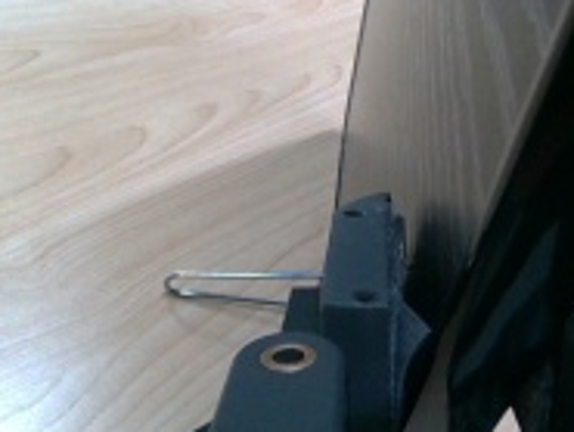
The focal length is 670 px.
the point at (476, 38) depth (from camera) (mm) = 85
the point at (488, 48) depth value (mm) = 78
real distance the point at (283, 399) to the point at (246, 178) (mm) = 297
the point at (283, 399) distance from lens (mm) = 69
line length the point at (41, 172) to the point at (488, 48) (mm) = 271
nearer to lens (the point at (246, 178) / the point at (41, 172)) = point at (41, 172)
